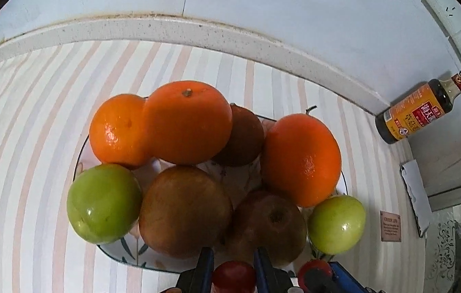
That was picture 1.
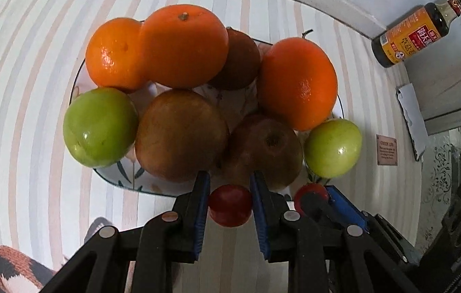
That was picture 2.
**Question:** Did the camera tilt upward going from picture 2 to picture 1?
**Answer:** Yes

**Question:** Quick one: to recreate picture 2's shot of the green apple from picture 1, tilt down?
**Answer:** Yes

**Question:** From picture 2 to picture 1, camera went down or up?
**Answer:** Up

